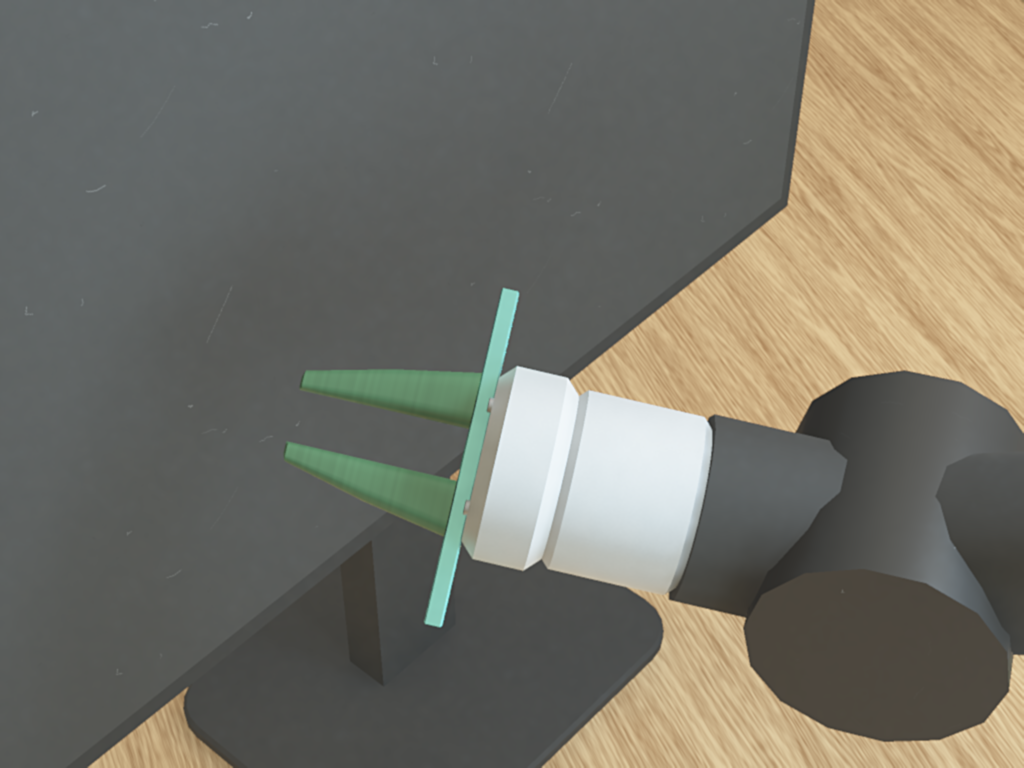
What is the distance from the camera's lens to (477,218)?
30.33 inches

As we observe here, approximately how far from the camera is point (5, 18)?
525 mm

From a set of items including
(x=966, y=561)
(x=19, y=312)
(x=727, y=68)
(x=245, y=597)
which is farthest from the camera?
(x=727, y=68)

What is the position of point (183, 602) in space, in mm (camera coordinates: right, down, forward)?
(-135, 90, 737)

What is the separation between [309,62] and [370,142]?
0.057 m

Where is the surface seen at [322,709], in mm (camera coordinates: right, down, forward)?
(-98, 168, 920)

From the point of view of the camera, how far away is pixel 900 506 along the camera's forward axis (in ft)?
1.839

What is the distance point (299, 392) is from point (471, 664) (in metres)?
0.264

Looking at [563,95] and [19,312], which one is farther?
[563,95]

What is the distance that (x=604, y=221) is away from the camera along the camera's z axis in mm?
857

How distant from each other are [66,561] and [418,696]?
30.1cm

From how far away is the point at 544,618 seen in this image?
963 millimetres

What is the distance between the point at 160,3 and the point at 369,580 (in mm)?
377

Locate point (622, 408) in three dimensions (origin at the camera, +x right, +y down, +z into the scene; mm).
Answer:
(36, 8, 587)

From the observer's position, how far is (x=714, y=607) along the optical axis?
1.930ft

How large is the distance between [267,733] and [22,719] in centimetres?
23.3

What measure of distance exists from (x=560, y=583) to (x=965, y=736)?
227 mm

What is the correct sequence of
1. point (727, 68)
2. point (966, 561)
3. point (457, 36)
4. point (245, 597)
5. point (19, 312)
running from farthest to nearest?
point (727, 68)
point (245, 597)
point (457, 36)
point (19, 312)
point (966, 561)

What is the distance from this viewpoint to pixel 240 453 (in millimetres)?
718

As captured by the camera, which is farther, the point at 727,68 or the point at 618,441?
the point at 727,68

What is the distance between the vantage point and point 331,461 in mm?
594

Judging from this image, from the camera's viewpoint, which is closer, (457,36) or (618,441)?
(618,441)

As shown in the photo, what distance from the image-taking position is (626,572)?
0.582 meters
